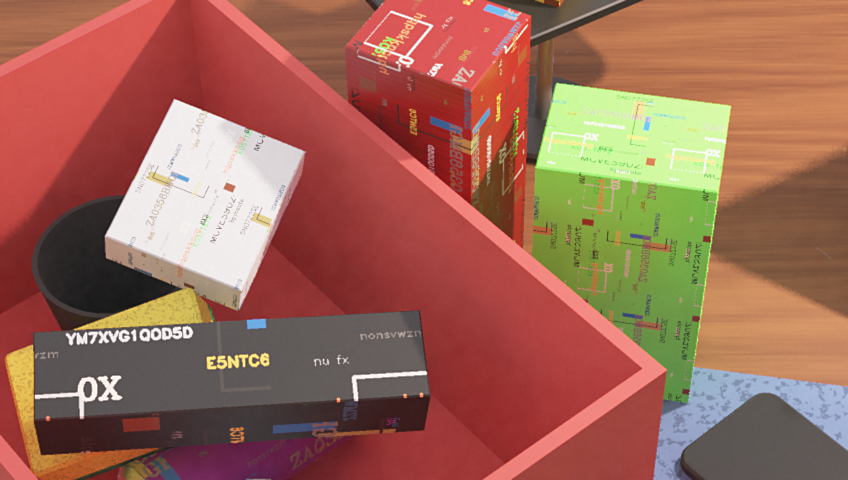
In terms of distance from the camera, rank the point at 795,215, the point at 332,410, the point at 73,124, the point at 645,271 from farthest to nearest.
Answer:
the point at 795,215
the point at 73,124
the point at 645,271
the point at 332,410

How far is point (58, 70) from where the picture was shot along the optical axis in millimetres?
1030

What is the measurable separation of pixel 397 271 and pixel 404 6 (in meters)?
0.145

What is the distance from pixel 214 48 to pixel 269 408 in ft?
0.837

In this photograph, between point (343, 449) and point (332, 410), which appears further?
point (343, 449)

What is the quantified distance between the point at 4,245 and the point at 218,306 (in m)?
0.128

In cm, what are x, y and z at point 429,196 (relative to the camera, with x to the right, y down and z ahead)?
(0.3, -2.2, 94.8)

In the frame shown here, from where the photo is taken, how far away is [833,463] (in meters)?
1.023

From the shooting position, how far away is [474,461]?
3.391 ft

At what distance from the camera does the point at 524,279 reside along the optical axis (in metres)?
0.911

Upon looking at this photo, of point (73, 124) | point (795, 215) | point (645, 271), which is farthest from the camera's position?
point (795, 215)

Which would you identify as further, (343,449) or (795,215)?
(795,215)

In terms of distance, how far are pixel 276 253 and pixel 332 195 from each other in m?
0.113

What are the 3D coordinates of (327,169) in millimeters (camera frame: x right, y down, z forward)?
(-53, -38, 1029)

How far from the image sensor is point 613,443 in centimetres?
86.9

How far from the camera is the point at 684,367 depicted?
3.413 feet

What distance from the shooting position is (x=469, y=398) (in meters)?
1.028

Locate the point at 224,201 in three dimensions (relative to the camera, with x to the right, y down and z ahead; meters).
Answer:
(-0.102, -0.020, 0.970)

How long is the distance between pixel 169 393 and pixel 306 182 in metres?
0.198

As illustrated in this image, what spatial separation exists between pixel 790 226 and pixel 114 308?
41.2 centimetres

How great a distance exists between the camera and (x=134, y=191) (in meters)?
0.965

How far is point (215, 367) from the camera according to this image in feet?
2.993

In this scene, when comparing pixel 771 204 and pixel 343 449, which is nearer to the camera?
pixel 343 449
